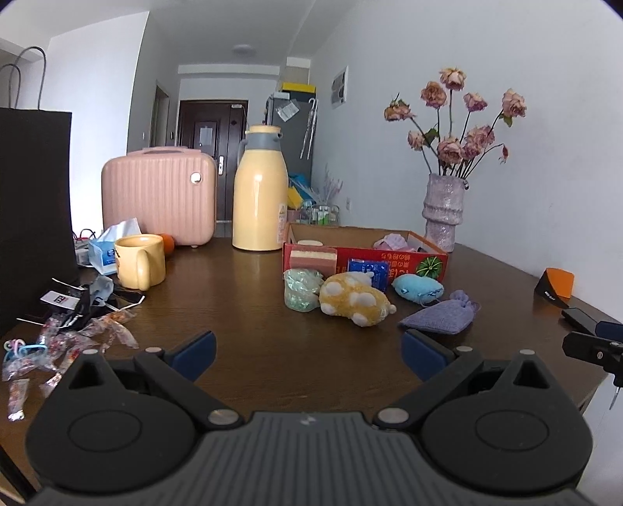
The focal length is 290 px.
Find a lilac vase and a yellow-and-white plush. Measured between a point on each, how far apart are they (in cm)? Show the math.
Lilac vase: pixel (442, 211), depth: about 82.5 cm
Yellow-and-white plush: pixel (347, 294), depth: about 39.4 cm
Offset in the image plane: about 40.7 cm
Depth offset = 82.5 - 39.4 = 43.1 cm
Distance = sqrt(offset in the image plane^2 + depth offset^2) = sqrt(40.7^2 + 43.1^2) = 59.3 cm
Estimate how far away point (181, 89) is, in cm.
400.3
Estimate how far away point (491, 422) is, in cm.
4.8
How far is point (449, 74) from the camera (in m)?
0.61
